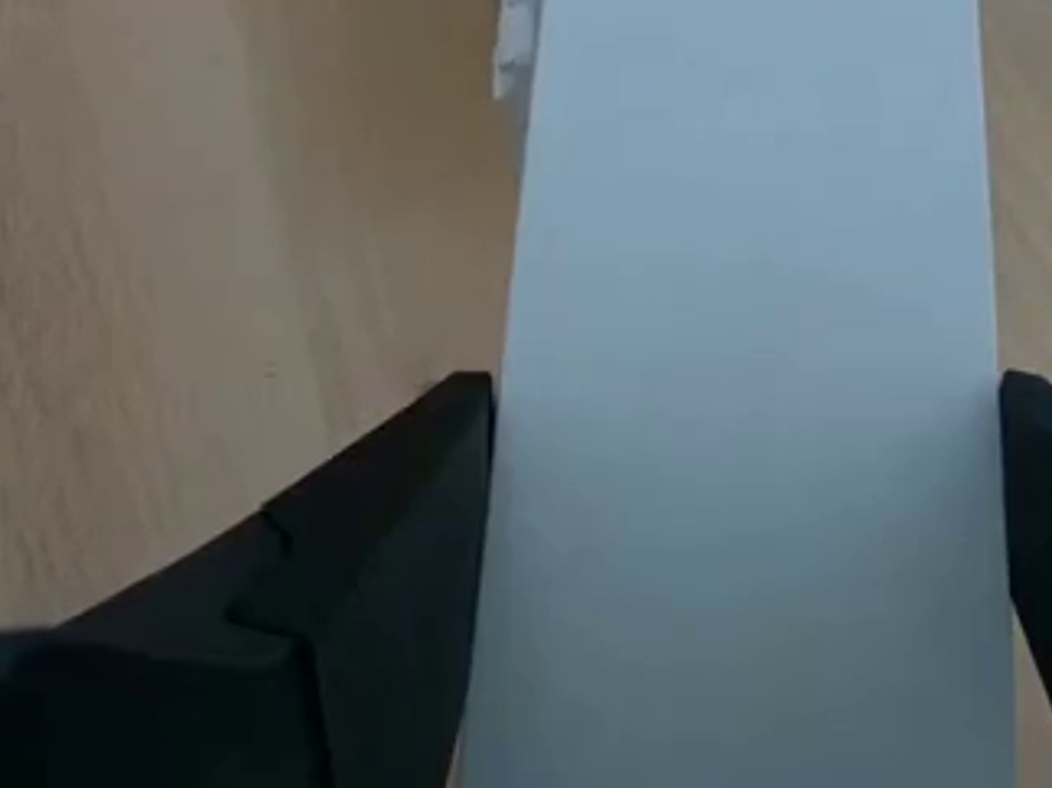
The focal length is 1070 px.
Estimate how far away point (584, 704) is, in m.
0.10
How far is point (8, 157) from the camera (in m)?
0.17
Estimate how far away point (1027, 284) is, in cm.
17.9
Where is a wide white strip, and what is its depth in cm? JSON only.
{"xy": [744, 643], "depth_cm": 10.2}
